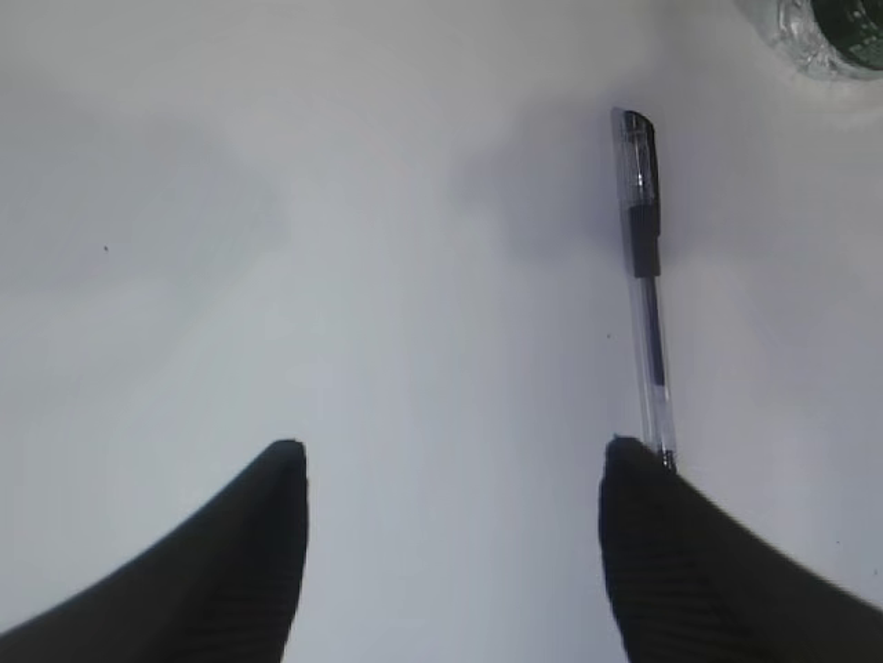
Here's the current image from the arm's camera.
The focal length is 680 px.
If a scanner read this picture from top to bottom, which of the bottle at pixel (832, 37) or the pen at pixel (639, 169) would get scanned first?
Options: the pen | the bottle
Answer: the bottle
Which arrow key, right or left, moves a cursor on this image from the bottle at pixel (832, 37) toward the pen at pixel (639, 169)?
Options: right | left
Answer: left
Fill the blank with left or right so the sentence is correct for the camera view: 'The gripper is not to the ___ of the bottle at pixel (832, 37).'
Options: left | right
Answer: right
